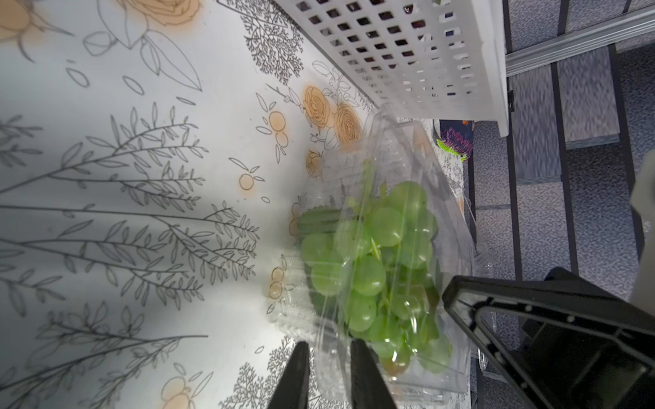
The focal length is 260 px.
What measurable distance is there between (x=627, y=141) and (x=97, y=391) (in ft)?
2.619

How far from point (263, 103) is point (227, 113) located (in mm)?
26

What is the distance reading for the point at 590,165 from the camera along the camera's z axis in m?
0.528

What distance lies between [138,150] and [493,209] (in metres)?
0.702

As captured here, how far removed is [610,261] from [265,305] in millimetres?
669

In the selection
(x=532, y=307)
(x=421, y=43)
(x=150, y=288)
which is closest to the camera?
(x=150, y=288)

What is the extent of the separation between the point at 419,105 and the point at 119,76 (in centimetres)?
20.6

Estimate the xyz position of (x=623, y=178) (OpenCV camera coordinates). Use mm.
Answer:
(567, -46, 497)

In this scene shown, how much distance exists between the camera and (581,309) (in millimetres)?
114

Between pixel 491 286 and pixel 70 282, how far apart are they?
16.1 centimetres

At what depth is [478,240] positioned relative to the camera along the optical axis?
62.8 cm

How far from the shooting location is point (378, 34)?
0.153m

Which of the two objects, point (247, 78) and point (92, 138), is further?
point (247, 78)

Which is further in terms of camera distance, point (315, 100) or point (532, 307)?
point (315, 100)

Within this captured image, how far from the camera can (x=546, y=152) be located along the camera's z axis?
575mm

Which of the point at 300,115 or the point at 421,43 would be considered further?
the point at 300,115

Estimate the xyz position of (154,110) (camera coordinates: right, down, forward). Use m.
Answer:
(-0.069, -0.035, 0.102)

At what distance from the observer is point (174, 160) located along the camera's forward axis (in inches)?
4.22

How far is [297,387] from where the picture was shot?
6.9 centimetres

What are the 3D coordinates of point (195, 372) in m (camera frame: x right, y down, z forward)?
(-0.056, 0.066, 0.108)

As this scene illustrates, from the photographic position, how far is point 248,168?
0.446 ft

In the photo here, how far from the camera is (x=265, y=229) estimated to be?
14.2cm

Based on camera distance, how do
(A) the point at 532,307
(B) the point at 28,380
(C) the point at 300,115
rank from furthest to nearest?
(C) the point at 300,115
(A) the point at 532,307
(B) the point at 28,380
